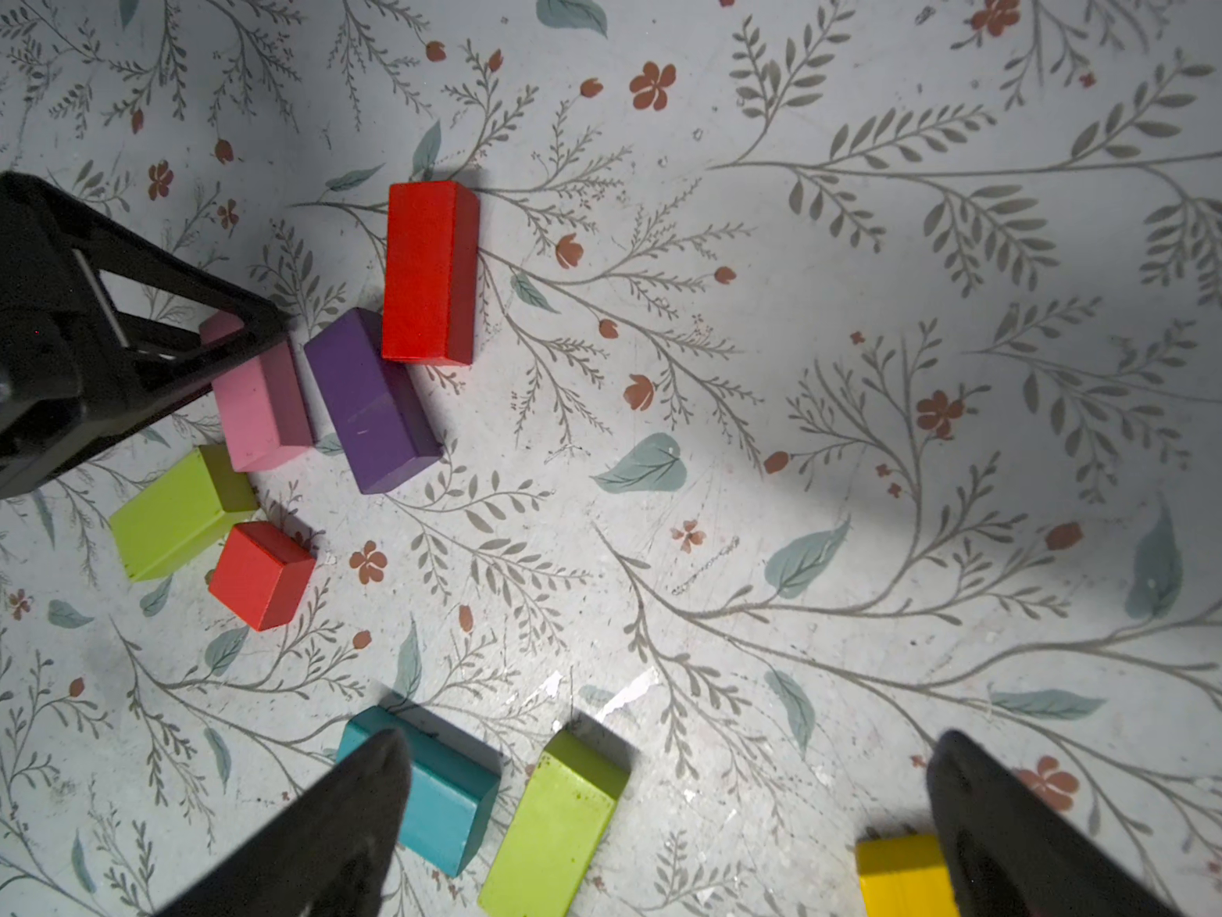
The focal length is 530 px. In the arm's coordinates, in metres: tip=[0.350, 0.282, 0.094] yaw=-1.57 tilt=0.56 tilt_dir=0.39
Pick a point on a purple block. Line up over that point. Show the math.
Purple block: pixel (387, 438)
Going straight down, the gripper lands at: (734, 636)
Gap right in the picture ≈ -0.126 m
Gap up in the picture ≈ 0.062 m
Picture right, in the arm's axes = (cos(yaw), sin(yaw)) = (cos(-1.57), sin(-1.57)) = (0.001, -1.000)
Picture up, in the arm's axes = (-sin(yaw), cos(yaw)) = (1.000, 0.001)
Move = gap right × picture right + gap up × picture up = -0.126 × (0.001, -1.000) + 0.062 × (1.000, 0.001) = (0.062, 0.126) m
New position = tip + move = (0.350, 0.282) + (0.062, 0.126) = (0.412, 0.408) m
Distance to move = √(0.062² + 0.126²) = 0.140 m
Lined up before moving (within 0.02 m)? 0.140 ≥ 0.02, so no
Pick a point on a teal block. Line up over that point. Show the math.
Teal block: pixel (455, 789)
Going straight down, the gripper lands at: (734, 636)
Gap right in the picture ≈ -0.097 m
Gap up in the picture ≈ -0.054 m
Picture right, in the arm's axes = (cos(yaw), sin(yaw)) = (cos(-1.57), sin(-1.57)) = (0.001, -1.000)
Picture up, in the arm's axes = (-sin(yaw), cos(yaw)) = (1.000, 0.001)
Move = gap right × picture right + gap up × picture up = -0.097 × (0.001, -1.000) + (-0.054) × (1.000, 0.001) = (-0.054, 0.097) m
New position = tip + move = (0.350, 0.282) + (-0.054, 0.097) = (0.296, 0.379) m
Distance to move = √((-0.054)² + 0.097²) = 0.111 m
Lined up before moving (within 0.02 m)? 0.111 ≥ 0.02, so no
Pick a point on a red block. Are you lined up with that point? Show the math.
Red block: pixel (434, 209)
Going straight down, the gripper lands at: (734, 636)
Gap right in the picture ≈ -0.106 m
Gap up in the picture ≈ 0.138 m
Picture right, in the arm's axes = (cos(yaw), sin(yaw)) = (cos(-1.57), sin(-1.57)) = (0.001, -1.000)
Picture up, in the arm's axes = (-sin(yaw), cos(yaw)) = (1.000, 0.001)
Move = gap right × picture right + gap up × picture up = -0.106 × (0.001, -1.000) + 0.138 × (1.000, 0.001) = (0.138, 0.106) m
New position = tip + move = (0.350, 0.282) + (0.138, 0.106) = (0.488, 0.388) m
Distance to move = √(0.138² + 0.106²) = 0.174 m
Lined up (within 0.02 m)? 0.174 ≥ 0.02, so no
